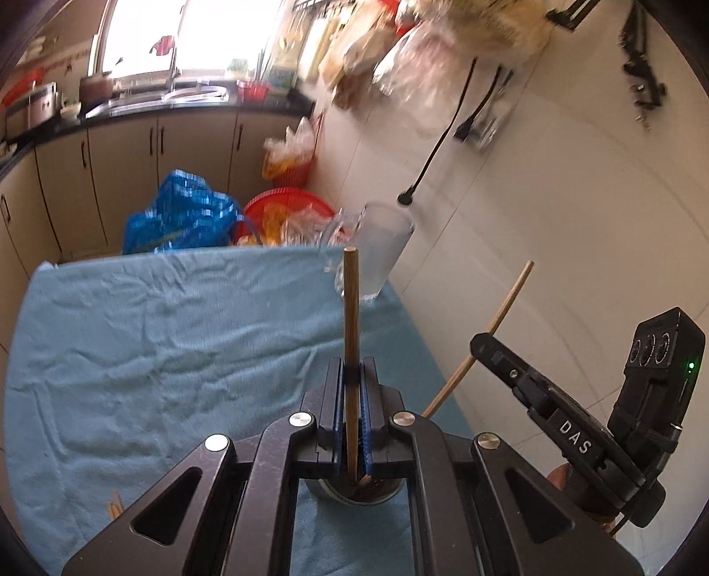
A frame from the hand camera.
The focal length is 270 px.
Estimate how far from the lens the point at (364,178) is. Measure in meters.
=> 0.759
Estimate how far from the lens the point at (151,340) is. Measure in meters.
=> 0.281
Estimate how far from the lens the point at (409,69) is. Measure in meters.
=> 0.382
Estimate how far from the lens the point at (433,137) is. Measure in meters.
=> 0.463
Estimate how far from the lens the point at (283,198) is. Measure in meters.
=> 0.797
